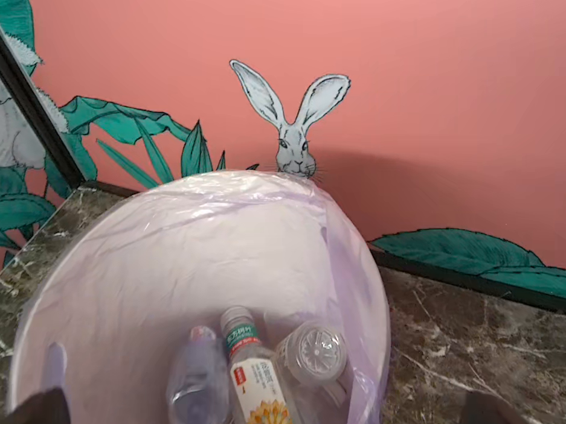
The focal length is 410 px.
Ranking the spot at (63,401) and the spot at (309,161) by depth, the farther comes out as the spot at (309,161).
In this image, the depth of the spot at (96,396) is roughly 36.4 cm.
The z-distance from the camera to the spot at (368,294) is 27.8 cm.
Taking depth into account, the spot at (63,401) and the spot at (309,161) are 54.2 cm apart.
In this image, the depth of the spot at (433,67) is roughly 45.2 cm.
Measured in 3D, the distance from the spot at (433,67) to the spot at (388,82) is 5.2 cm.
